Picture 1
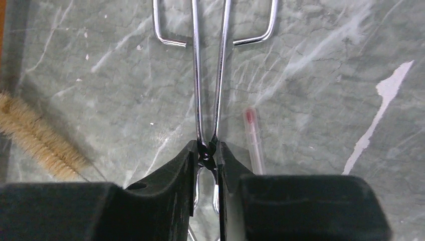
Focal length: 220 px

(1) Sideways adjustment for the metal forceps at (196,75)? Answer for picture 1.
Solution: For the metal forceps at (196,75): 0.7 cm left.
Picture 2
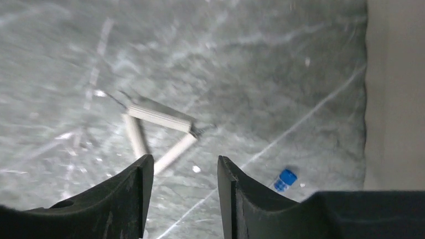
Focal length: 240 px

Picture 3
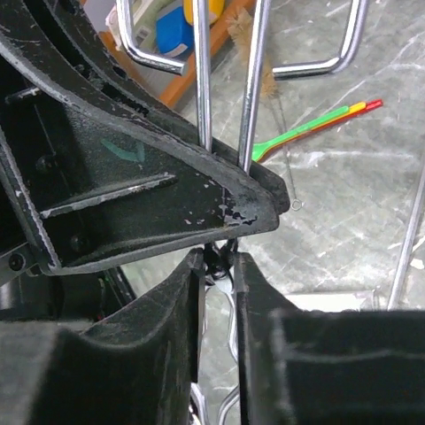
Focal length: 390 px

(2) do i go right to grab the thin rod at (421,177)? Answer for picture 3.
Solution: Yes.
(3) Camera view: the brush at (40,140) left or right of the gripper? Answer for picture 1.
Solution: The answer is left.
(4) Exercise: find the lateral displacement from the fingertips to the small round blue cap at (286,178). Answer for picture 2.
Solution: Roughly 8.6 cm right for the small round blue cap at (286,178).
